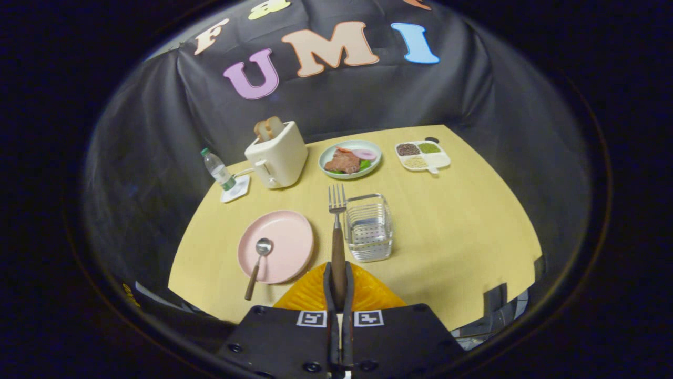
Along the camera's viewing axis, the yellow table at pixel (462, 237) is 11.4 in out.
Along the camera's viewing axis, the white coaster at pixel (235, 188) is 24.0 in out.
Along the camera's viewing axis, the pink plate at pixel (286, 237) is 15.4 in out.
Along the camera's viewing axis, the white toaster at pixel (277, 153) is 17.9 in out.
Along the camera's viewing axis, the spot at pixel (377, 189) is 17.9 in out.
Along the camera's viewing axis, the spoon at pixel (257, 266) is 12.5 in out.
